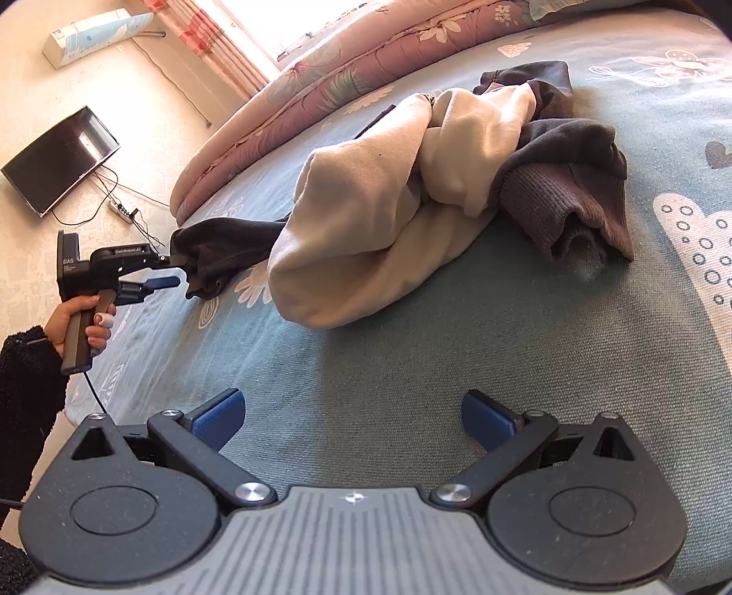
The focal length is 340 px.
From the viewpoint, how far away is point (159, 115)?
183.9 centimetres

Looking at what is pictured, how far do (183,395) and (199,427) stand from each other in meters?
0.26

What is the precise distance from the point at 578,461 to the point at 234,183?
1180mm

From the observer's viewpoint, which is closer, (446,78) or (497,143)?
(497,143)

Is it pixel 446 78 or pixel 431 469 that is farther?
pixel 446 78

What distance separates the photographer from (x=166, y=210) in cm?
184.5

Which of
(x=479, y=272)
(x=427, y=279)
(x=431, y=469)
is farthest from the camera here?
(x=427, y=279)

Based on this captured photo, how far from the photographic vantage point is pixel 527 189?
0.435 feet

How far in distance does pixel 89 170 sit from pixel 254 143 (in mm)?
1181

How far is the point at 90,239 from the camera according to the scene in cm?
140.9

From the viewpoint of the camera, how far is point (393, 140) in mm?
154

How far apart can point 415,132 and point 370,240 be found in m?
0.07

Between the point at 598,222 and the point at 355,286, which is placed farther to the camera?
the point at 355,286

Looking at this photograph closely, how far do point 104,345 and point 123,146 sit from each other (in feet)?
6.75

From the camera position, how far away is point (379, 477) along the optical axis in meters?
0.15

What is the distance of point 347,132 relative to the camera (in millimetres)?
586

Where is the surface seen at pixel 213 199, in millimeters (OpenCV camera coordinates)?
(-509, -412, 1099)

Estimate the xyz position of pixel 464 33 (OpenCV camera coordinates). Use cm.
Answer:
(27.0, -70.1, 60.0)

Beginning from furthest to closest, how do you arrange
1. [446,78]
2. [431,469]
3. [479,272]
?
[446,78] > [479,272] > [431,469]

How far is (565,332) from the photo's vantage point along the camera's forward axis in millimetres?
132

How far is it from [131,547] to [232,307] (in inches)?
13.63

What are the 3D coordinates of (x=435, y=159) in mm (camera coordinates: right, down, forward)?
(44, -86, 171)

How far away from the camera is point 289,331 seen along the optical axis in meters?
0.26
